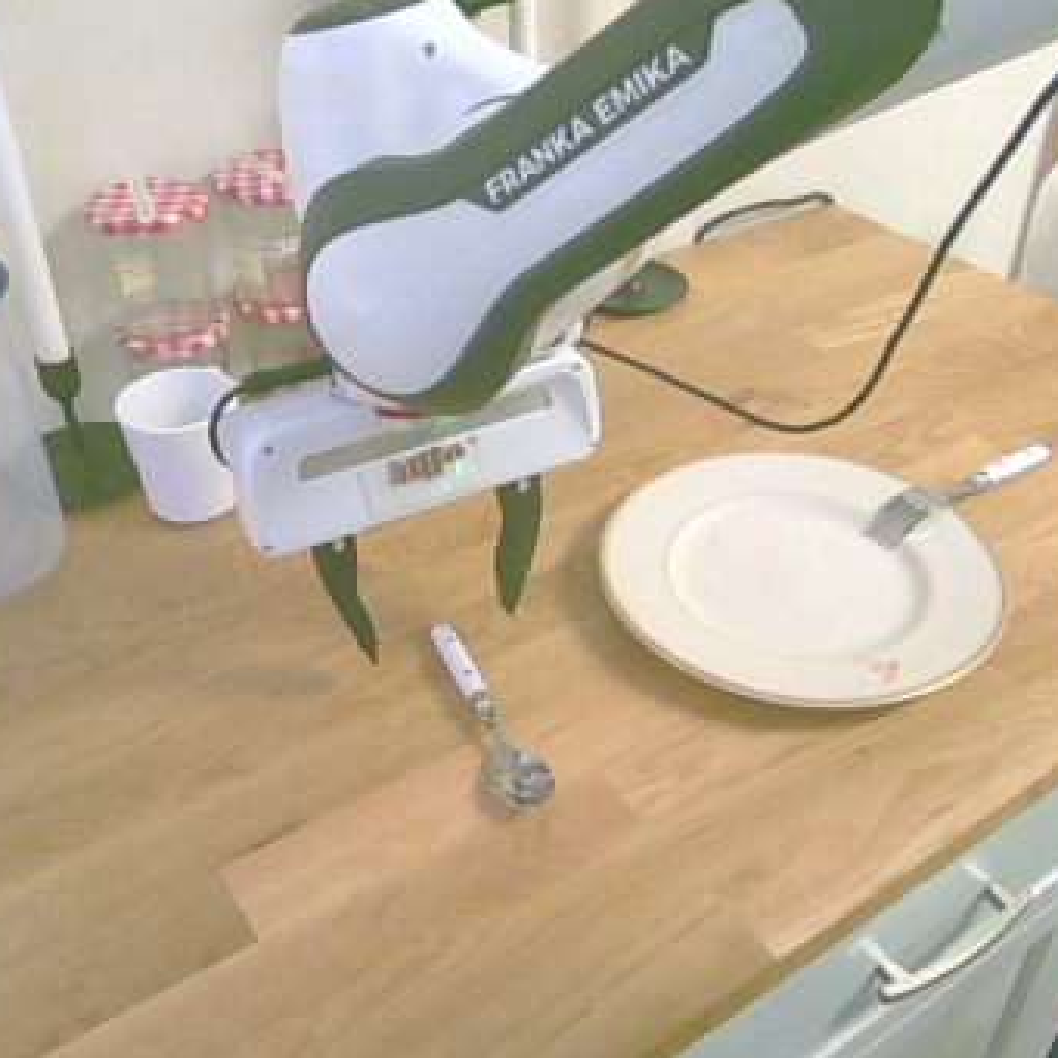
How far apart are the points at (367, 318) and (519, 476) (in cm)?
24.4
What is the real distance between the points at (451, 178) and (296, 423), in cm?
21.5
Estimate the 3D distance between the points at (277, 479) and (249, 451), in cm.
2.1
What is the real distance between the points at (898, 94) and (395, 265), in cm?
17.0
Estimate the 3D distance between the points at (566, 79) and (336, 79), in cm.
16.4
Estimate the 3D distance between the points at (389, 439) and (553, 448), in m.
0.096
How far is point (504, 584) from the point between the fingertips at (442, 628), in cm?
4.5
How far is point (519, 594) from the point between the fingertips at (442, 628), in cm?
5.0
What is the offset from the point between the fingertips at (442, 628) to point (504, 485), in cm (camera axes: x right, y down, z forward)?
3.7, -8.3, -4.8
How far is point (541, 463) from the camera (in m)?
0.668
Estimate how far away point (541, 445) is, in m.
0.661
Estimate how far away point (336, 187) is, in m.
0.439
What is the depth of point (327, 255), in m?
0.438
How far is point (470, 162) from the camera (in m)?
0.400
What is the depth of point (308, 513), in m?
0.619
